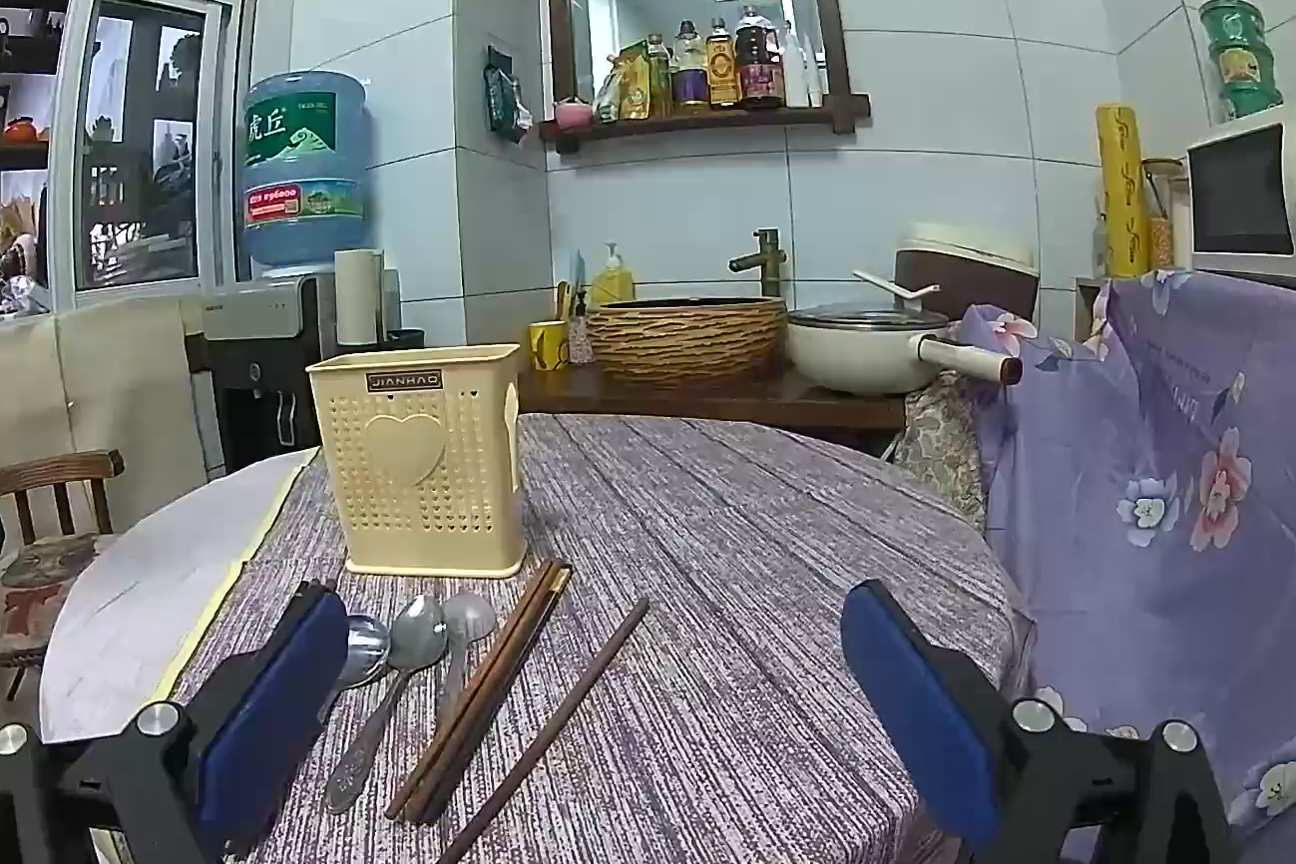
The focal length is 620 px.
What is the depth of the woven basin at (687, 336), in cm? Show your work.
Actual span ≈ 13.5 cm
Edge pixels: (686, 299), (689, 380)
Apparent span = √((689 - 686)² + (380 - 299)²) = 81 px
Depth = focal length × actual span / apparent span = 620 × 13.5 / 81 = 103.3 cm
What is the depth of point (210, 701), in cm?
6.6
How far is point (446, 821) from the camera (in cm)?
19.9
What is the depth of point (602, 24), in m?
1.32
